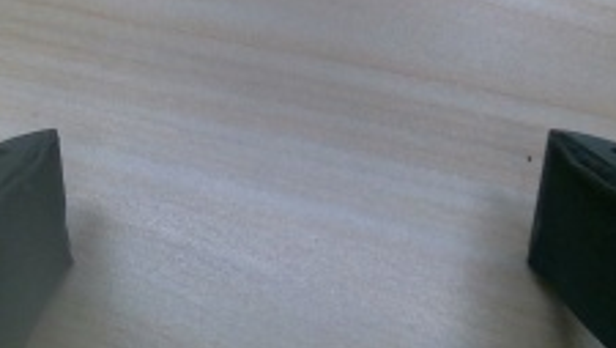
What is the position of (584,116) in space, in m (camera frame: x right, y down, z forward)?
(0.068, -0.015, 0.155)

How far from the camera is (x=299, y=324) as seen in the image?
4.99 inches

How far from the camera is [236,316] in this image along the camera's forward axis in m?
0.126

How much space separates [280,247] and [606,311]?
0.210ft

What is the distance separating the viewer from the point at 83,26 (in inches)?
6.17

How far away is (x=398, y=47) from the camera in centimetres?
16.0

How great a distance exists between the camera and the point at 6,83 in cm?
14.8

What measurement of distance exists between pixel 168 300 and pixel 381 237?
0.161 ft

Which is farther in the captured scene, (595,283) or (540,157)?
(540,157)

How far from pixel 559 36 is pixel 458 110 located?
0.039 meters

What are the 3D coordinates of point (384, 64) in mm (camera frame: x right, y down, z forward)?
(20, -29, 157)

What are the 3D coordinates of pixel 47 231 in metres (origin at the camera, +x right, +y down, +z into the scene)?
(-0.042, 0.009, 0.093)

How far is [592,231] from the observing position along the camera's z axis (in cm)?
9.4

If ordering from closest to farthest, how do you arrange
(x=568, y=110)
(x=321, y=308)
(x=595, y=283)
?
(x=595, y=283)
(x=321, y=308)
(x=568, y=110)

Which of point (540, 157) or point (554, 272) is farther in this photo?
point (540, 157)

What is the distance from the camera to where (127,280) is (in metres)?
0.128

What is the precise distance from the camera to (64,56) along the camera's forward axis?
0.499 ft

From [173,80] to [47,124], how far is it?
3.4cm

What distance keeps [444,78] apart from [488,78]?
0.037ft

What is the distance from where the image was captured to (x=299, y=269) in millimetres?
132

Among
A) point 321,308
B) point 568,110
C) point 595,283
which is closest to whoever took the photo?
point 595,283

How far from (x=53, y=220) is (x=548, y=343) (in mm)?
101

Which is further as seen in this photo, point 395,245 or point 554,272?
point 395,245
